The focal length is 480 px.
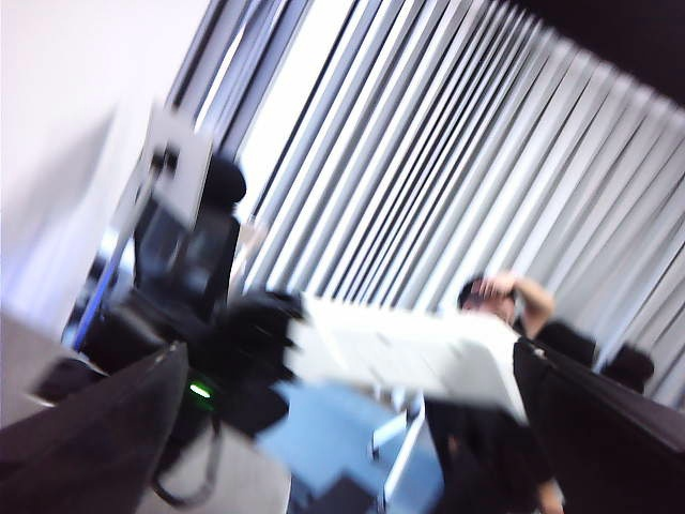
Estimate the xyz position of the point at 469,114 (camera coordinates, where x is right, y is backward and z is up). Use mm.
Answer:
(725, -2973, 876)

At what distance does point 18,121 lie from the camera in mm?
967

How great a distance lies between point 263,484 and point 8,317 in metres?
0.55

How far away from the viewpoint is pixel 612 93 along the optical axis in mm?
2862

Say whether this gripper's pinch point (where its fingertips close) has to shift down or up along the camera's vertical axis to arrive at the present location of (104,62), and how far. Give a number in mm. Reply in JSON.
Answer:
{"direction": "up", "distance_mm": 478}

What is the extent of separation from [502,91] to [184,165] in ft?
7.46

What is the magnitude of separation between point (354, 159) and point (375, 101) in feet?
1.21

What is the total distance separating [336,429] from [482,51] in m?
2.35

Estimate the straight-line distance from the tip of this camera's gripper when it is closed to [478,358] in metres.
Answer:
0.25

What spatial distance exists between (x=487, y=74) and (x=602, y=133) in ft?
2.52

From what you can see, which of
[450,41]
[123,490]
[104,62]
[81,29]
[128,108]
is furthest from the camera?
[450,41]

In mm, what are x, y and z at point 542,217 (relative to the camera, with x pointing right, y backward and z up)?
(1204, -3065, 249)

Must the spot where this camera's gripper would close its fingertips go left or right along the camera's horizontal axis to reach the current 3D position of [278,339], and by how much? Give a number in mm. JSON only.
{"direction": "left", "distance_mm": 54}

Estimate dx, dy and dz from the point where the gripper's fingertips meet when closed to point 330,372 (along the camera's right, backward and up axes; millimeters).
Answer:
(-15, -232, -59)

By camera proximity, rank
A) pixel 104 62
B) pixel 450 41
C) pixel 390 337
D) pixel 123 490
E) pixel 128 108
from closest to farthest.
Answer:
pixel 123 490 < pixel 390 337 < pixel 104 62 < pixel 128 108 < pixel 450 41

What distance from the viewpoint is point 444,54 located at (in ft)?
9.52

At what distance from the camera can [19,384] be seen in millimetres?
733

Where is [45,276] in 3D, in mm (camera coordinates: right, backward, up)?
(-852, -1366, -54)

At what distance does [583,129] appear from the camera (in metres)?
2.93

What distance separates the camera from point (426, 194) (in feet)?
10.22

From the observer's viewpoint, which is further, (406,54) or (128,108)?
(406,54)

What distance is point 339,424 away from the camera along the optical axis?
282.6 cm

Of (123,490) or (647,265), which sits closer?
(123,490)

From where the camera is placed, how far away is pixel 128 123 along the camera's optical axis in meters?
1.38

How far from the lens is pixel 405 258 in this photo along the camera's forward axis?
321.6 cm

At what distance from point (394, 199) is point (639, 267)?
1587mm

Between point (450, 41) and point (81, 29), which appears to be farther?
point (450, 41)
